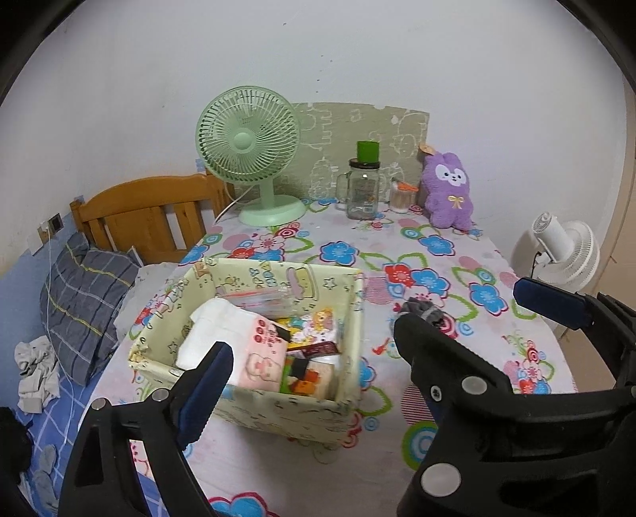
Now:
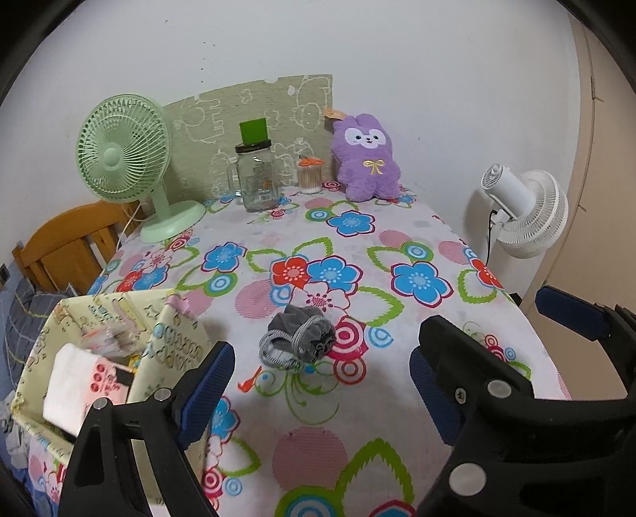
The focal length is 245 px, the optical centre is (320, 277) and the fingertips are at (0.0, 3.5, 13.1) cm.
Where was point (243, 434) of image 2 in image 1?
[378, 384]
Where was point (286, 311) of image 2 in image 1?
[410, 301]
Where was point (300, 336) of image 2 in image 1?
[425, 317]
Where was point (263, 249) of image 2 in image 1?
[373, 252]
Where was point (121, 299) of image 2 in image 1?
[301, 269]
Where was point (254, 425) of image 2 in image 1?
[387, 378]
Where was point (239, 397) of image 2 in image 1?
[374, 358]
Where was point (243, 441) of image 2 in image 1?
[379, 389]
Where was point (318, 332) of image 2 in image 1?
[438, 316]
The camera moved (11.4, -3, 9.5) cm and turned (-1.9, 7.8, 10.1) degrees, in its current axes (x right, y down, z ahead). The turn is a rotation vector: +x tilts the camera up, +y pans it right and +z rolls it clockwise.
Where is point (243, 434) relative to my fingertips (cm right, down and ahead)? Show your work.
In image 1: (378, 384)
Lens distortion: too large to triangulate
Depth by eye ≈ 16.6 cm
Right of the camera ≈ -6.4 cm
Down from the camera ≈ 13.0 cm
Offset = (right, down, depth) - fingertips = (-6.4, 13.0, 16.6) - (0.0, 3.5, 13.1) = (-6.4, 9.5, 3.5) cm
Is that point where the fingertips would close? no
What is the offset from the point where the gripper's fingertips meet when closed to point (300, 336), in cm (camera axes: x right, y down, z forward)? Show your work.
In image 1: (425, 317)
Lens distortion: too large to triangulate
Depth by eye ≈ 20.1 cm
Right of the camera = (x - centre x) · depth / focal length = (300 - 320) · 20.1 / 245 = -1.6 cm
Down from the camera = (y - centre y) · depth / focal length = (336 - 277) · 20.1 / 245 = 4.8 cm
Offset = (right, down, depth) - fingertips = (-1.6, 4.8, 20.1) - (0.0, 3.5, 13.1) = (-1.6, 1.3, 7.0) cm
Is that point where the fingertips would close? no
